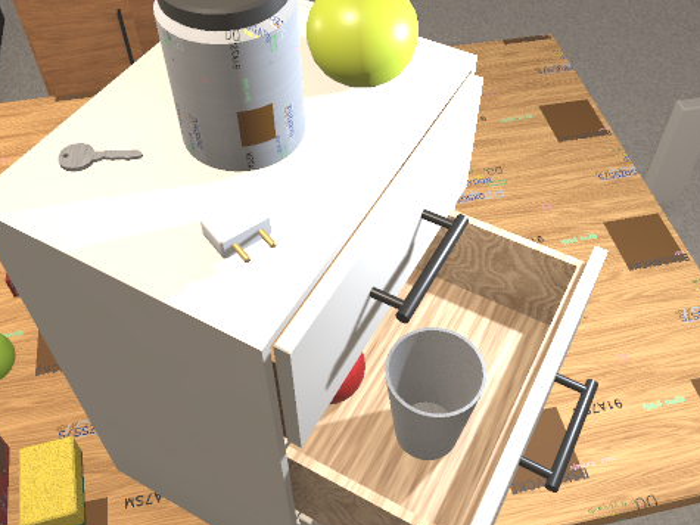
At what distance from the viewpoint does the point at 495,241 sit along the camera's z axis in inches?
28.97

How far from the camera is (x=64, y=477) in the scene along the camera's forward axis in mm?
812

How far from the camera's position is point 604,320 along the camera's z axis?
969 millimetres

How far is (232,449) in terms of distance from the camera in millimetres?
604

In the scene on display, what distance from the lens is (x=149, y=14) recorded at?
7.104 feet

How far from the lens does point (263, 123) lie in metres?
0.501

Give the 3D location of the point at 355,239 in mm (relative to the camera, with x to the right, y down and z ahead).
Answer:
(4, -15, 512)

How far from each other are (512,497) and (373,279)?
1.298 ft

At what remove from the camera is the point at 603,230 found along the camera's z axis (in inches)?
41.72

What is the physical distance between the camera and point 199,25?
442 millimetres

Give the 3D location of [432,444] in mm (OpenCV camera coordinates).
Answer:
(70, 154, 664)

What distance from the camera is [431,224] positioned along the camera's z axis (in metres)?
0.650

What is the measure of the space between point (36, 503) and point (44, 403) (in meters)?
0.141

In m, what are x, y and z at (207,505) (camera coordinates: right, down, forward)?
(-0.138, 0.234, 0.767)
